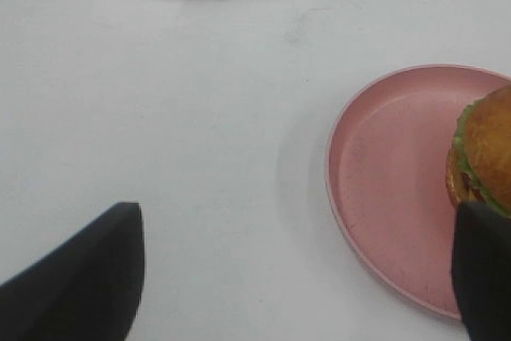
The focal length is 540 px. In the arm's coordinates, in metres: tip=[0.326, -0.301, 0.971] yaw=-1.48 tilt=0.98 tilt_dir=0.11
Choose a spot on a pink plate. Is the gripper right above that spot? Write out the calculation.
Pink plate: at (389, 144)
Spot straight below the gripper: below the picture
Error right in the picture ≈ 0.070 m
Error up in the picture ≈ 0.166 m
Picture right, in the arm's axes = (cos(yaw), sin(yaw)) = (cos(-1.48), sin(-1.48)) = (0.091, -0.996)
Picture up, in the arm's axes = (-sin(yaw), cos(yaw)) = (0.996, 0.091)
Move = error right × picture right + error up × picture up = 0.070 × (0.091, -0.996) + 0.166 × (0.996, 0.091) = (0.172, -0.055) m
New position = tip + move = (0.326, -0.301) + (0.172, -0.055) = (0.498, -0.356) m
Distance to move = √(0.172² + (-0.055)²) = 0.181 m
Lined up (within 0.02 m)? 0.181 ≥ 0.02, so no
